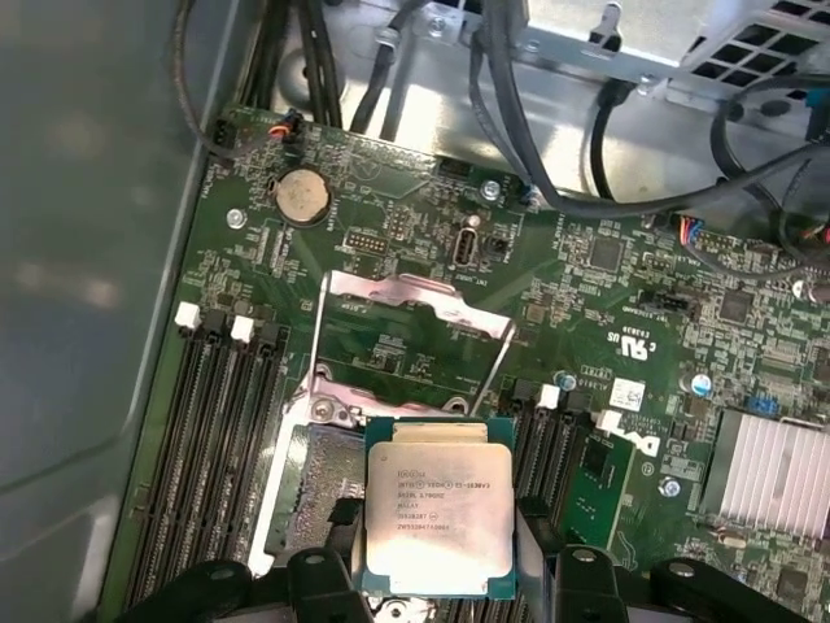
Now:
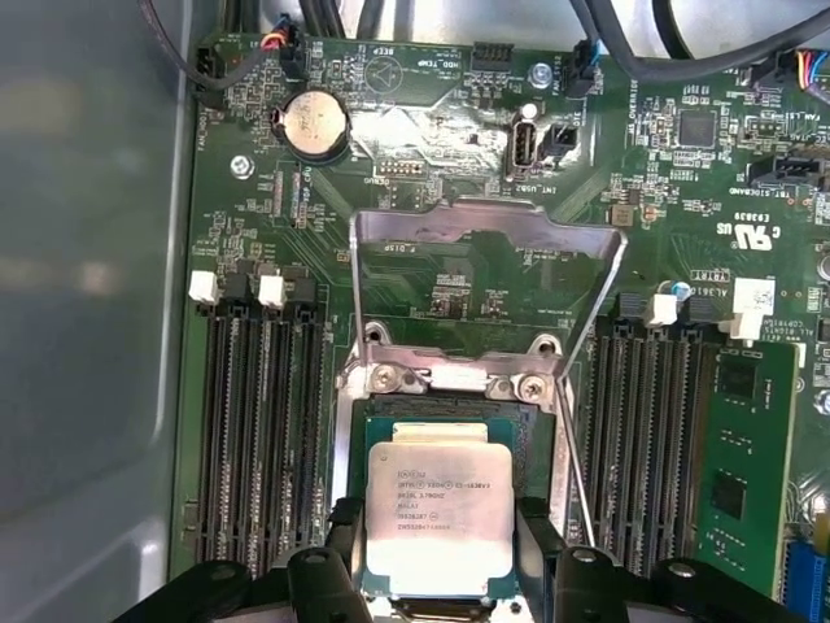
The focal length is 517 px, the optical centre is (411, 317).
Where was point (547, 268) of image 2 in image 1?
[470, 345]
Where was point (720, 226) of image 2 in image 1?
[610, 335]
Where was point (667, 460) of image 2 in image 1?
hidden
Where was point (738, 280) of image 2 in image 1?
[617, 380]
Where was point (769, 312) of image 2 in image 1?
[636, 408]
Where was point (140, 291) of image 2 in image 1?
[135, 311]
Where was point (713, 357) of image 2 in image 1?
[584, 439]
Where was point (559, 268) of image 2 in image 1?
[478, 346]
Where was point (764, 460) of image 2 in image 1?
[599, 525]
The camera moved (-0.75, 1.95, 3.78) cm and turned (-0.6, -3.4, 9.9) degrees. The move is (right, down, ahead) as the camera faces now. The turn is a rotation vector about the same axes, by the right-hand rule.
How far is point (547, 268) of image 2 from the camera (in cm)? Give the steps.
Same point in image 1: (470, 345)
Lens distortion: small
Corrected for the turn = (470, 345) rotated by (0.6, 3.4, -9.9) degrees = (505, 327)
Shift in y = 327 - 268 = 59 px
Pixels from centre = 327 - 317 = 10 px
Depth = (focal length * move down - pixels from centre * move ahead) / shift = (517 * 1.95 - 10 * 3.78) / 59 = (1008.15 - 37.8) / 59 = 970.35 / 59 = 16.4 cm
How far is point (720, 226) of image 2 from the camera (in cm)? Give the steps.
Same point in image 1: (610, 335)
Lens distortion: small
Corrected for the turn = (610, 335) rotated by (0.6, 3.4, -9.9) degrees = (646, 292)
Shift in x = 646 - 720 = -74 px
Pixels from centre = 646 - 411 = 235 px
Depth = (focal length * move right - pixels from centre * move ahead) / shift = (517 * (-0.75) - 235 * 3.78) / (-74) = (-387.75 - 888.3) / (-74) = -1276.05 / (-74) = 17.2 cm
